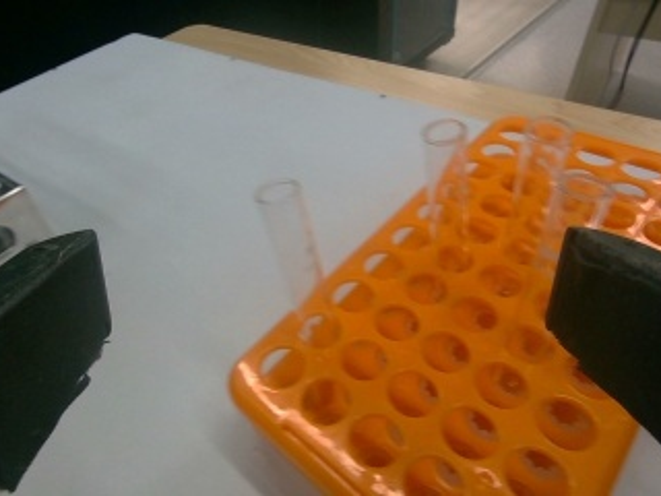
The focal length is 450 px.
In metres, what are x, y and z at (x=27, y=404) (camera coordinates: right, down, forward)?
(-0.042, 0.022, 0.059)

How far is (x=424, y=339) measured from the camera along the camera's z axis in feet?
0.60

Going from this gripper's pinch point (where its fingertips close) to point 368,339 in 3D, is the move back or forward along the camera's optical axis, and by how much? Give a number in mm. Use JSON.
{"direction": "forward", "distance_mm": 70}

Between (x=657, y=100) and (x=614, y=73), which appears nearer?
(x=614, y=73)

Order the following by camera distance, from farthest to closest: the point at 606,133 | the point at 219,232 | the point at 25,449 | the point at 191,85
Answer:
the point at 191,85 > the point at 606,133 > the point at 219,232 > the point at 25,449

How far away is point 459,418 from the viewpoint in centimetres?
16.0

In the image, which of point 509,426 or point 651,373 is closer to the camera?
point 651,373

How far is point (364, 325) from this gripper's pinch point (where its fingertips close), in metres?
0.08

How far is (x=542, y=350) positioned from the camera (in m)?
0.18

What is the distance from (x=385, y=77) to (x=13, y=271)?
480mm

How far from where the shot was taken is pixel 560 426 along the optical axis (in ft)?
0.52

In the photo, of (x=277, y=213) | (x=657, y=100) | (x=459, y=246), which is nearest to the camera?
(x=277, y=213)

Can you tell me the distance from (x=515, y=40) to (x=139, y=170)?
7.363 ft

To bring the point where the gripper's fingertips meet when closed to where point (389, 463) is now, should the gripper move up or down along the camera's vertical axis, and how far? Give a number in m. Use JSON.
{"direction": "down", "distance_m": 0.065}

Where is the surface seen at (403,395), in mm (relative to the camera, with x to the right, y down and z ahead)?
(26, 54, 167)

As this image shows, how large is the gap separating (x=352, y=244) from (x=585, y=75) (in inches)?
56.88

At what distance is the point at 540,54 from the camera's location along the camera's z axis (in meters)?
2.03

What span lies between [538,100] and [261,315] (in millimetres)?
346

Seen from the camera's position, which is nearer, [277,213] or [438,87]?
[277,213]

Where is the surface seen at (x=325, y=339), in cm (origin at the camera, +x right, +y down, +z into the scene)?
(-0.2, 3.8, 18.4)

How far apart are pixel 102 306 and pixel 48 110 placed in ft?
1.57

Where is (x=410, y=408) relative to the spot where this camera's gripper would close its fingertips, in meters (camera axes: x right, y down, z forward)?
(0.028, 0.051, 0.051)

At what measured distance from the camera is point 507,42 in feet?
7.04

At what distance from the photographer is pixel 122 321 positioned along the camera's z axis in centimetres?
25.6

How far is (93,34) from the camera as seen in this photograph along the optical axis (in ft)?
2.82

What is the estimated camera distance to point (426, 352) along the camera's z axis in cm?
17.9

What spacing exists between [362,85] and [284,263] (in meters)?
0.37
